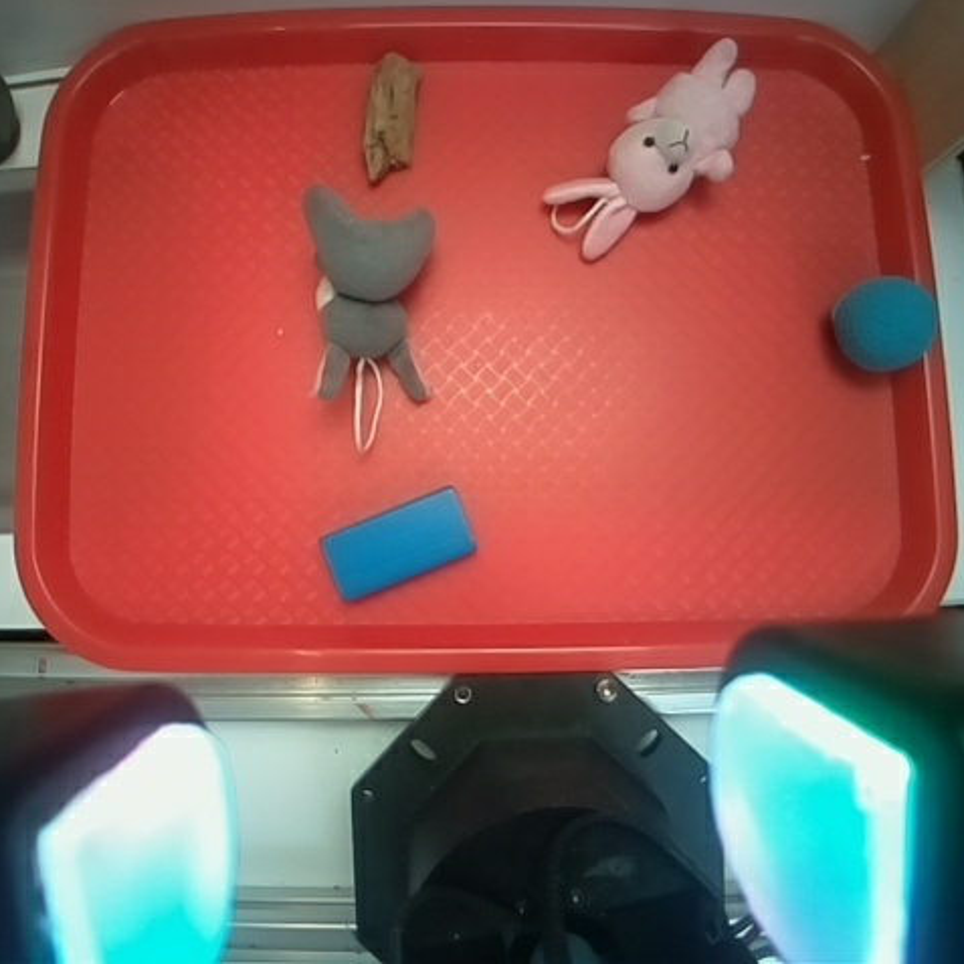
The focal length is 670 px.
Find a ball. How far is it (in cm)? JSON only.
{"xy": [884, 324], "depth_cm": 28.8}
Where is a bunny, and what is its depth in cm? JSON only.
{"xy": [657, 152], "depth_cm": 29.3}
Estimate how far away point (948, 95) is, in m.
0.285
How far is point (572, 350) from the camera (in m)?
0.308
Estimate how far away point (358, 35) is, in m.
0.307
